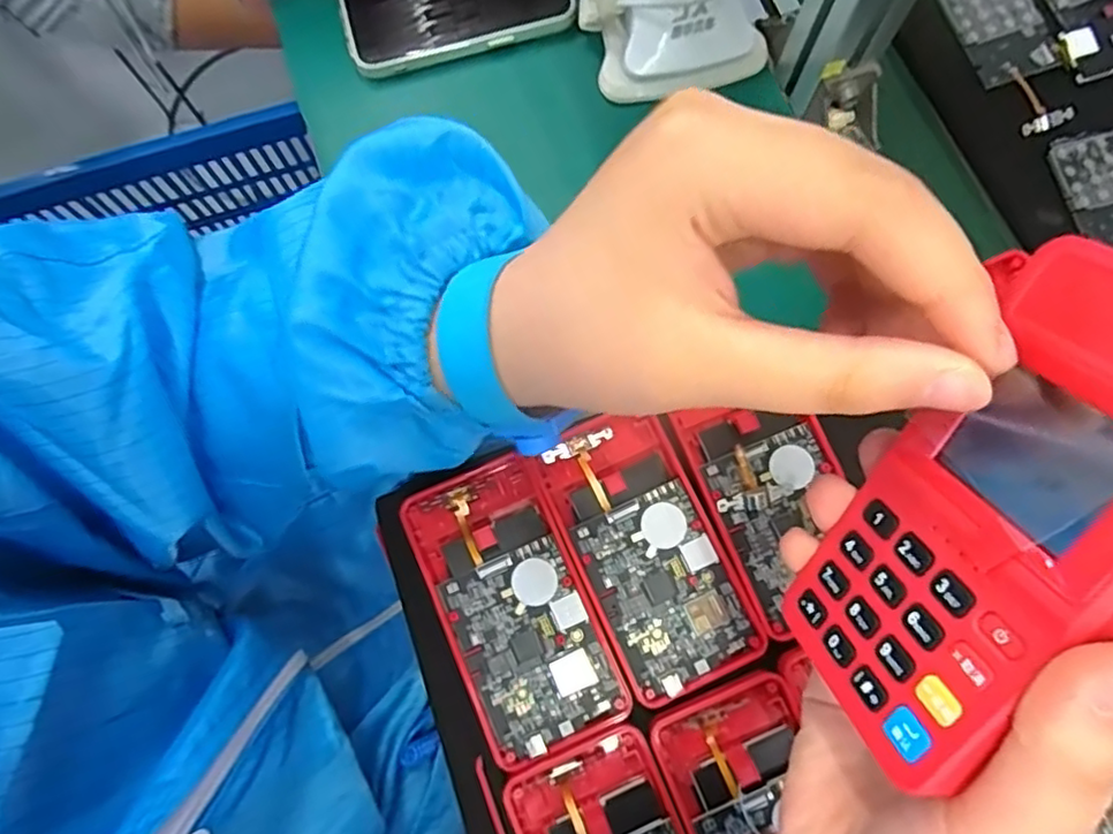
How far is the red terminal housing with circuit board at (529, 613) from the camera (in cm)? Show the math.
Opposite edges: (453, 477), (568, 740)
Physical size ~ 12.4 cm
Size in pixels = sqrt((568 - 453)**2 + (740 - 477)**2) = 287 px
Focal length ~ 670 px
Depth = focal length * physical size / size in pixels = 670 * 12.4 / 287 = 28.9 cm
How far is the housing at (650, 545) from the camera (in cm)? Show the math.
Opposite edges: (580, 423), (710, 684)
Physical size ~ 12.8 cm
Size in pixels = sqrt((710 - 580)**2 + (684 - 423)**2) = 292 px
Depth = focal length * physical size / size in pixels = 670 * 12.8 / 292 = 29.4 cm
